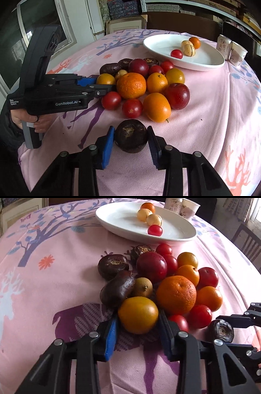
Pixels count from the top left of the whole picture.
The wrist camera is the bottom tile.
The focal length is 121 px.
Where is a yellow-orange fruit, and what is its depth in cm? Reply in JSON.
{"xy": [138, 315], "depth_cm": 9.8}
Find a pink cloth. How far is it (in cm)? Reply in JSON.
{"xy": [61, 280], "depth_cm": 14.2}
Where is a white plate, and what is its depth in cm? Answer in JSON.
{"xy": [120, 217], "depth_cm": 28.9}
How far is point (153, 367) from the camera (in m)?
0.097
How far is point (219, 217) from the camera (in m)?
1.131
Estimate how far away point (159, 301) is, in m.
0.122
